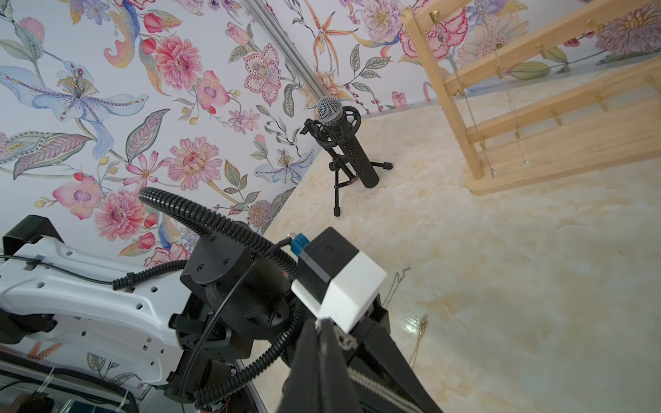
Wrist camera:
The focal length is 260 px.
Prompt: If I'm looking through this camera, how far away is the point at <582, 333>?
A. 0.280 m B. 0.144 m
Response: A.

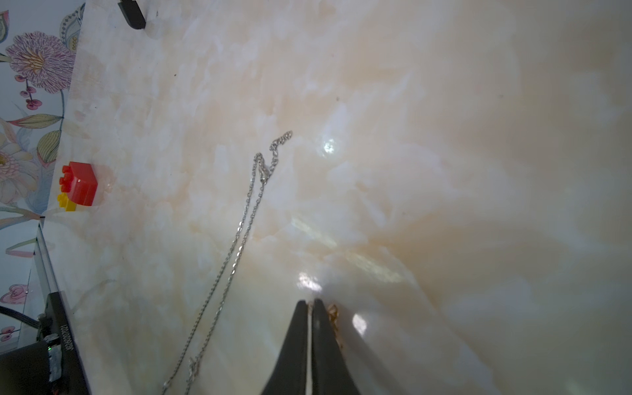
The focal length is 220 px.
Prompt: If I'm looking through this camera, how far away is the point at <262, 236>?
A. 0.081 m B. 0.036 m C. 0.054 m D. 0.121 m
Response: D.

